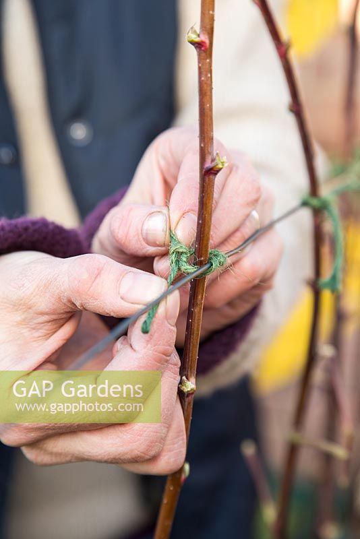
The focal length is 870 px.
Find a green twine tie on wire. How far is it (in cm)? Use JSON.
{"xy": [183, 267], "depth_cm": 36.9}
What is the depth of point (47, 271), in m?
0.381
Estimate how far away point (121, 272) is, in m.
0.371
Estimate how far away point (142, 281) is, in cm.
36.5
